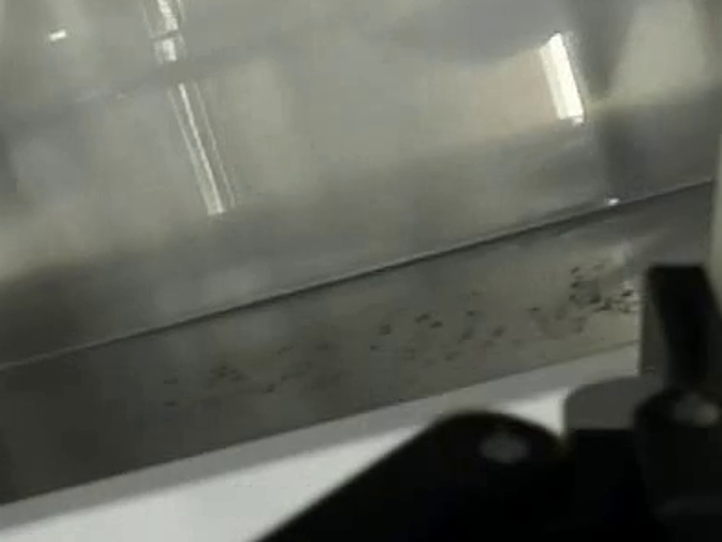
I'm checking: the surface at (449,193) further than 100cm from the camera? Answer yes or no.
no

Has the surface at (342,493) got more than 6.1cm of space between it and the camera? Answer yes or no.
yes

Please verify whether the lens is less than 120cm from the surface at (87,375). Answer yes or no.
yes

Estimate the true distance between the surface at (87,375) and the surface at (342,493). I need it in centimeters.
43.1cm

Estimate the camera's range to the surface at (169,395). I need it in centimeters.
47.5cm

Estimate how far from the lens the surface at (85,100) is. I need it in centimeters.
54.0cm

